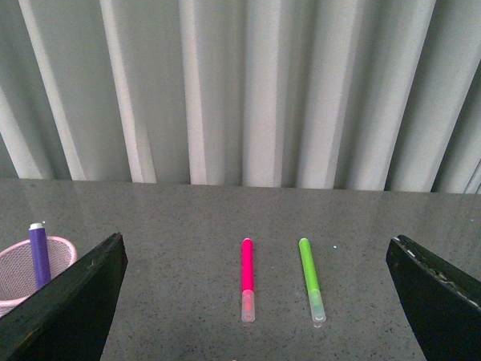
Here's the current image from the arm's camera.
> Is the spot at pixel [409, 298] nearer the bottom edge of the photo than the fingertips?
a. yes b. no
a
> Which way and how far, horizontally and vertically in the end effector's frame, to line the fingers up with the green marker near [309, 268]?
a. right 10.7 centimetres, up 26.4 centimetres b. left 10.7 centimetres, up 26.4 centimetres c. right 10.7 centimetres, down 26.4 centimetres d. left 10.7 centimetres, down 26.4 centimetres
c
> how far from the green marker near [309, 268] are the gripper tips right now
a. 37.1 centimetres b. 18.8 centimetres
a
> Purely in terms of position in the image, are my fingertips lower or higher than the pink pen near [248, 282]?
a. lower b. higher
b
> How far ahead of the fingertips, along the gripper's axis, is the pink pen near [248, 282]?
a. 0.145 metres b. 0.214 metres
b
